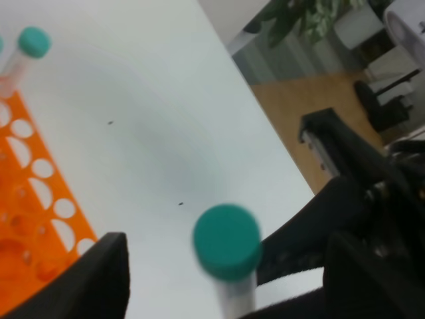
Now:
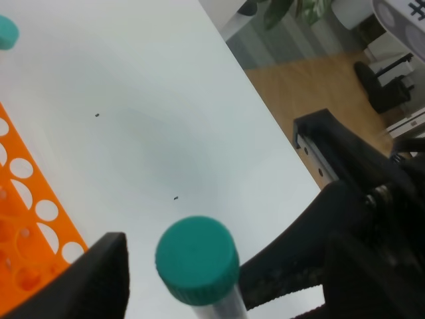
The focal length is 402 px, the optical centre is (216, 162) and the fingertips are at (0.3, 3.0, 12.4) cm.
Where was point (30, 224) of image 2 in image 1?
[48, 221]
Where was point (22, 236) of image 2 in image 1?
[40, 232]
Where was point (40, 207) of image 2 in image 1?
[58, 204]
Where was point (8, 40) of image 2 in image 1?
[40, 50]
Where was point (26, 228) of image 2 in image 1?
[43, 225]
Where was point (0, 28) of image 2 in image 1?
[33, 38]
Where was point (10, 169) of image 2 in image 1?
[32, 168]
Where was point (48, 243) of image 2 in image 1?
[62, 240]
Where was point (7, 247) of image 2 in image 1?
[26, 241]
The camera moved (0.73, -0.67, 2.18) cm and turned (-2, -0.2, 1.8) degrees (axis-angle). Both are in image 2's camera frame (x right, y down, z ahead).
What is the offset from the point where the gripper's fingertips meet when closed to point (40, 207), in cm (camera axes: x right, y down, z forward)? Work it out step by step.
Match in image 1: (58, 204)
Lens distortion: small
Corrected for the turn = (58, 204) rotated by (2, 0.2, -1.8) degrees = (61, 195)
Disparity in x = 61 − 40 = 21 px
Pixels from centre = 61 − 216 = -155 px
Depth = (focal length × move right − pixels from centre × move ahead) / disparity = (402 × 0.73 − (-155) × 2.18) / 21 = (293.46 − (-337.9)) / 21 = 631.36 / 21 = 30.1 cm
Right of the camera = (x − centre x) × depth / focal length = (40 − 216) × 30.1 / 402 = -13.2 cm
Down from the camera = (y − centre y) × depth / focal length = (207 − 162) × 30.1 / 402 = 3.4 cm
Offset = (right, down, depth) − fingertips = (-13.2, 3.4, 30.1) − (0.3, 3.0, 12.4) = (-13.5, 0.4, 17.7) cm
Between the fingers? no
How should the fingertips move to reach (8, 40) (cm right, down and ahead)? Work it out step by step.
Match in image 1: (40, 50)
Lens distortion: small
Corrected for the turn = (40, 50) rotated by (2, 0.2, -1.8) degrees = (36, 41)
Disparity in x = 36 − 8 = 28 px
Pixels from centre = 36 − 216 = -180 px
Depth = (focal length × move right − pixels from centre × move ahead) / disparity = (402 × 0.73 − (-180) × 2.18) / 28 = (293.46 − (-392.4)) / 28 = 685.86 / 28 = 24.5 cm
Right of the camera ≈ -12.5 cm
Down from the camera ≈ -7.3 cm
Offset = (right, down, depth) − fingertips = (-12.5, -7.3, 24.5) − (0.3, 3.0, 12.4) = (-12.8, -10.3, 12.1) cm
Between the fingers? no
